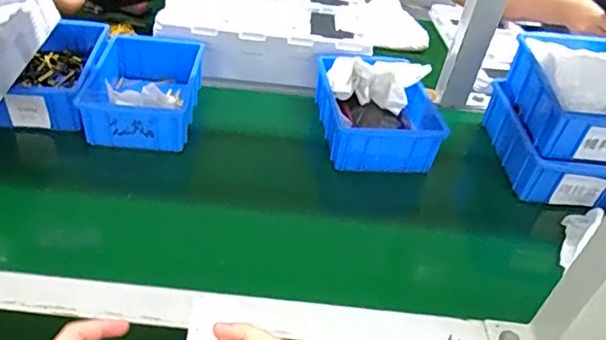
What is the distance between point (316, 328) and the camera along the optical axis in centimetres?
45.3

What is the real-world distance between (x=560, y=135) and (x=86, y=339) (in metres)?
0.527

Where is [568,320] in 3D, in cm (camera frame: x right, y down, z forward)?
(21.2, 12.3, 44.1)

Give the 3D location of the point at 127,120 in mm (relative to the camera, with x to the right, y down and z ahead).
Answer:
(-209, -58, 616)

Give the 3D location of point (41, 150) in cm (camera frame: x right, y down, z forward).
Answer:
(-33.8, -2.6, 65.4)

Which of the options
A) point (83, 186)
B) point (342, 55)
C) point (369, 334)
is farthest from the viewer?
point (342, 55)

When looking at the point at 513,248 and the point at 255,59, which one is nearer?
the point at 513,248

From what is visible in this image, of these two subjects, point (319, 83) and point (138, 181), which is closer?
point (138, 181)

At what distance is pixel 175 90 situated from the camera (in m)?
0.750

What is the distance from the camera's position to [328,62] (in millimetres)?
750

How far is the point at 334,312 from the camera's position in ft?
1.554

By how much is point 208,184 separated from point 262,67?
0.203m

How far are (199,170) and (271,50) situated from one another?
0.216 meters

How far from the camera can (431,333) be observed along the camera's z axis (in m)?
0.470

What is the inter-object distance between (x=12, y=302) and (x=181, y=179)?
0.910 ft

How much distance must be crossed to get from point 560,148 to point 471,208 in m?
0.135

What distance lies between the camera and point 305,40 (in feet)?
2.558

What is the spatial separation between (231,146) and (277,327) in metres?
0.288

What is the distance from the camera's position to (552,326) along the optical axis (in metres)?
0.464

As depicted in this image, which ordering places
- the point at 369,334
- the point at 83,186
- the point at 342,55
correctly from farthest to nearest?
1. the point at 342,55
2. the point at 83,186
3. the point at 369,334

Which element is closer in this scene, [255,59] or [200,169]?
[200,169]

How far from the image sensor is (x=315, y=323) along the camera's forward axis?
0.457 metres

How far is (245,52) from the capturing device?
0.775 m
